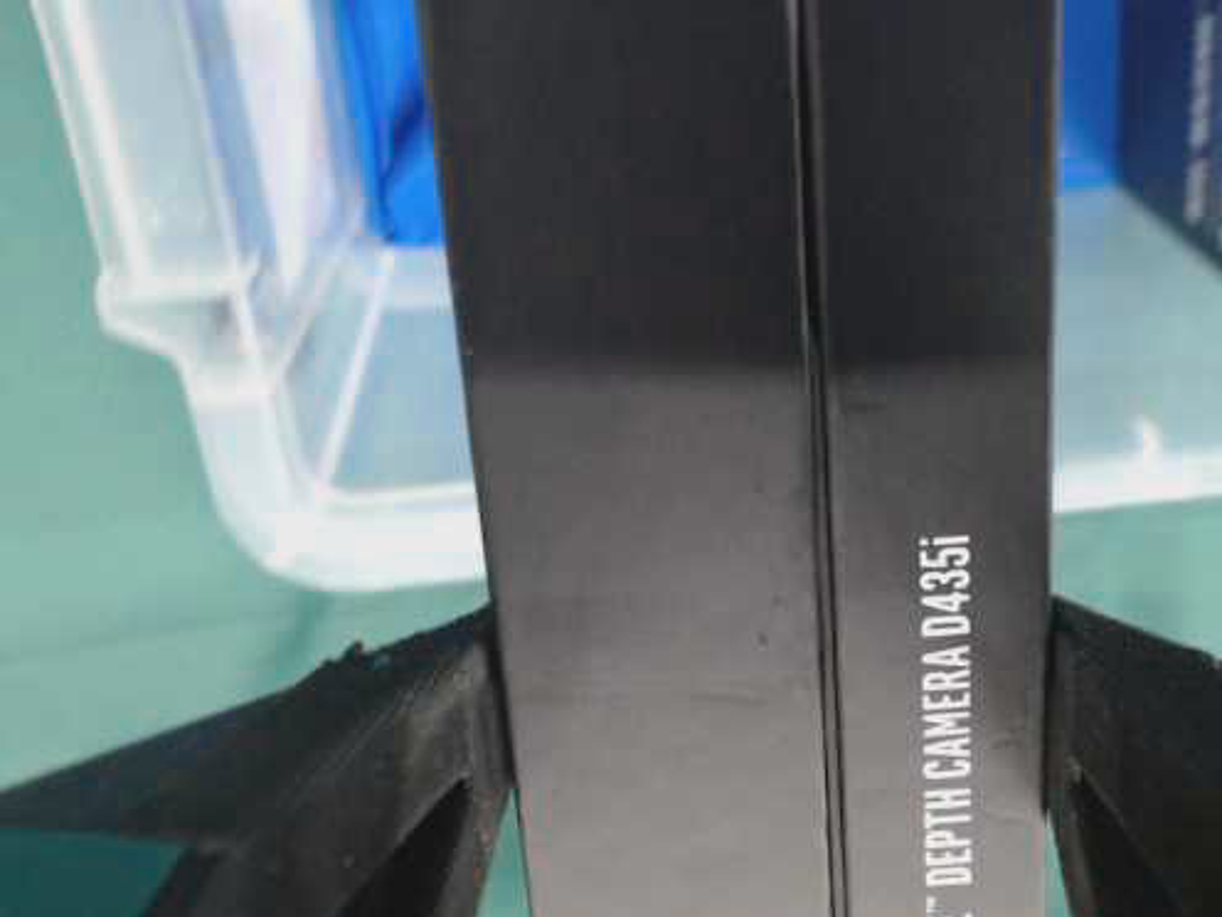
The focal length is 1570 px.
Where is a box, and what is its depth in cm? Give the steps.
Pixel: (767, 615)
Endpoints: (486, 557), (1045, 557)
Span in the image = 1045 - 486 = 559 px
True span ~ 5.2 cm
Depth = focal length * true span / span in the image = 1570 * 5.2 / 559 = 14.6 cm
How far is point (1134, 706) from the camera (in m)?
0.128
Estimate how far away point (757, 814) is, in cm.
15.5
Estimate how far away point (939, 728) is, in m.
0.152
